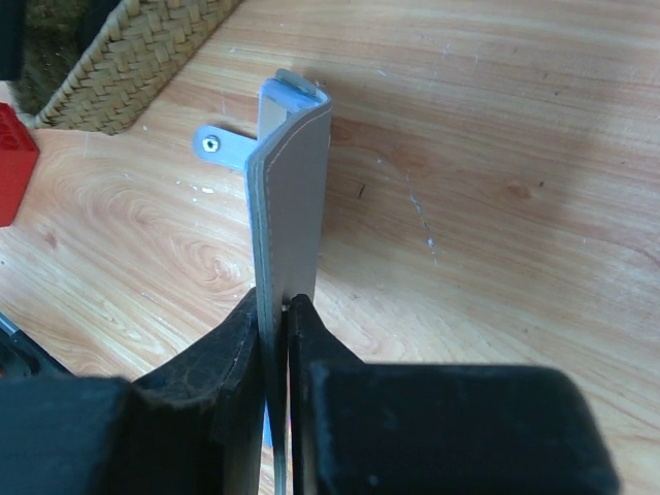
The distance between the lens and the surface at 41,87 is 0.28 metres.
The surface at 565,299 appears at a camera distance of 0.19 metres.
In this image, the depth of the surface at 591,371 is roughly 0.19 metres.
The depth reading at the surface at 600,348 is 0.18 metres.
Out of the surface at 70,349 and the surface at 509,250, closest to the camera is the surface at 509,250.
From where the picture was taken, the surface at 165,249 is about 0.30 metres away.
